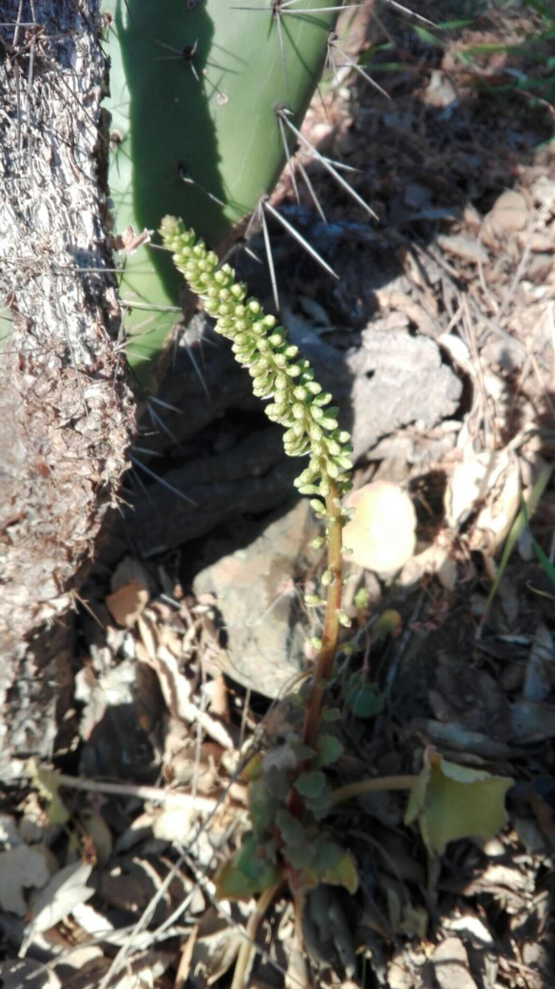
* **distance camera to the point at (77, 206):** 313 mm
* **the pale curled leaf at (455, 802)–the point at (77, 206) distance:** 246 mm
* **the pale curled leaf at (455, 802) depth:** 351 mm
* **the pale yellow round object depth:** 433 mm
* **nearer to lens (the point at (155, 564) / the point at (103, 482)):** the point at (103, 482)
* **the flat stone at (264, 600) observed depth:** 470 mm
* **estimated 3D distance, the pale yellow round object at (380, 527) to the flat stone at (264, 600):** 74 mm
